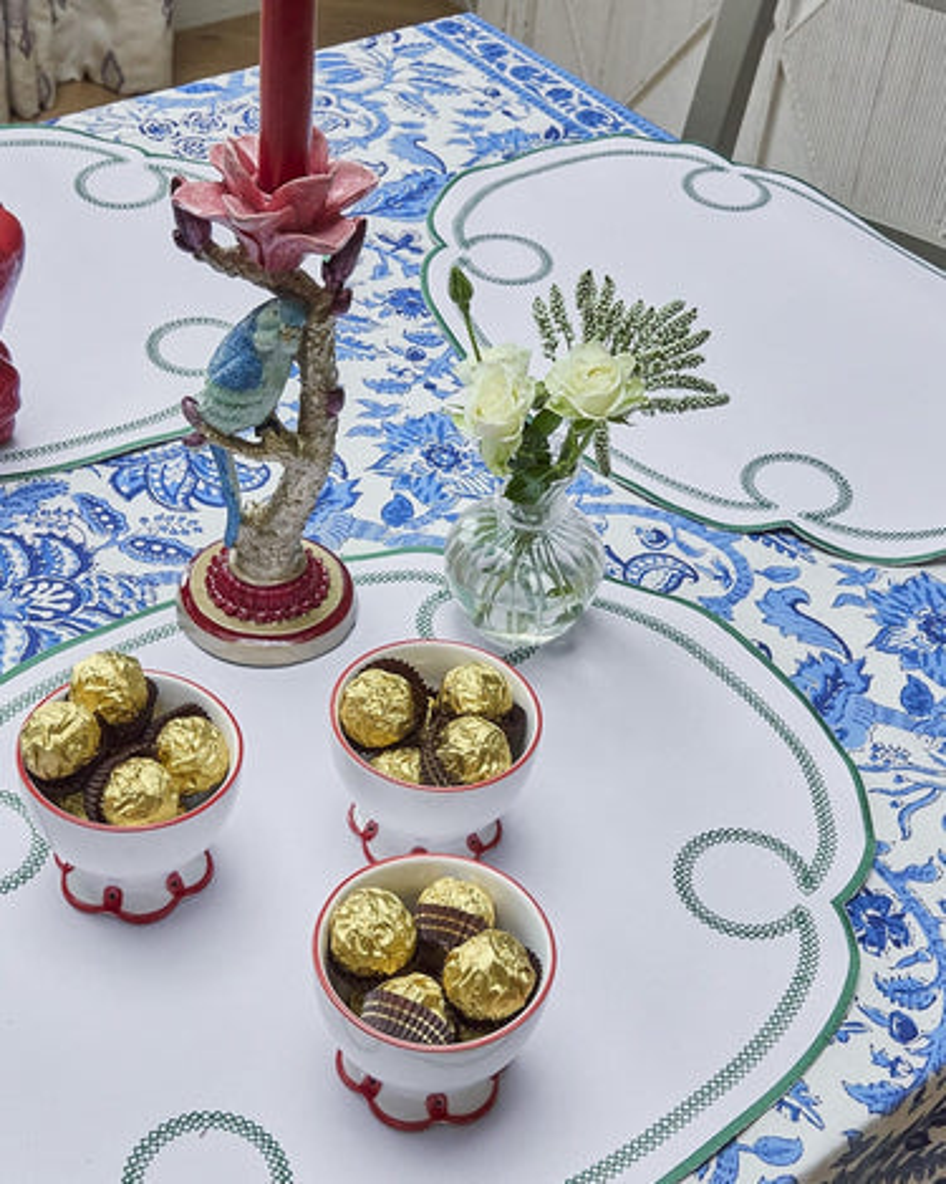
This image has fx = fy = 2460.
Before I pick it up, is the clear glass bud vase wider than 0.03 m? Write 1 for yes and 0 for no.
1

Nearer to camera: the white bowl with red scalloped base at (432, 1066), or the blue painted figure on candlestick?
white bowl with red scalloped base

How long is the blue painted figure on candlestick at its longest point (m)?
0.100

